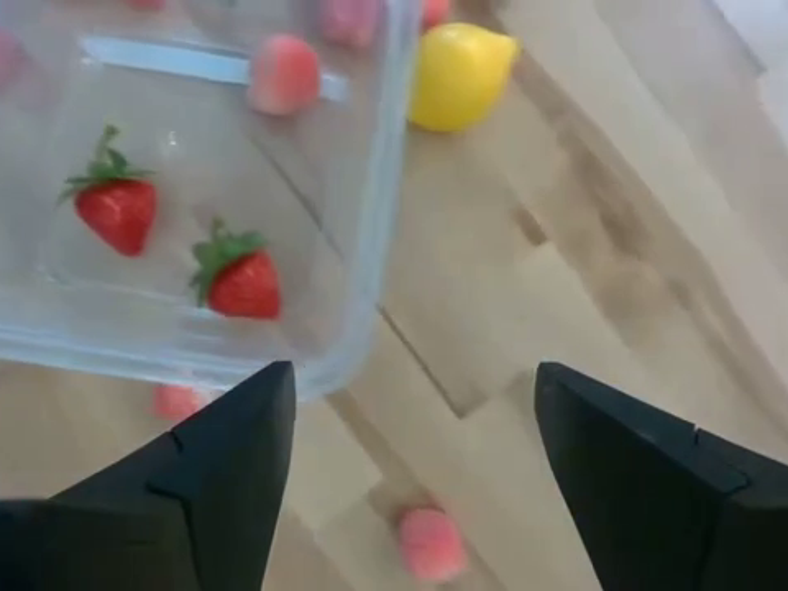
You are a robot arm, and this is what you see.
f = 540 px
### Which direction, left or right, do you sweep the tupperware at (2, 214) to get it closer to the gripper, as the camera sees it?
Right.

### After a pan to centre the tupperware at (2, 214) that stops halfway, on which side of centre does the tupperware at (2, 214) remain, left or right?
Left.

